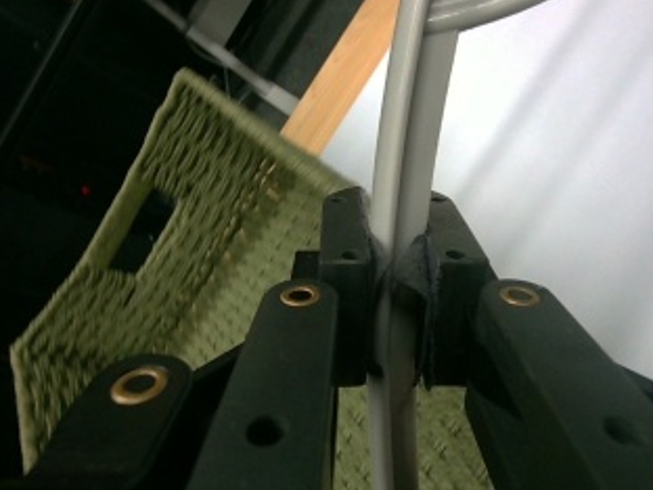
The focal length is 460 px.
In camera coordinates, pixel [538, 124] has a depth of 26.9cm.
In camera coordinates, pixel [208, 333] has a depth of 40.2cm.
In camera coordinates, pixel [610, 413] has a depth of 5.2cm.
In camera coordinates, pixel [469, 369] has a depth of 8.5cm.
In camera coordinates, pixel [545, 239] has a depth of 24.5cm.
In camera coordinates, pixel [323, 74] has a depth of 45.9cm.
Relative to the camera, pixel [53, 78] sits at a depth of 90.2cm.
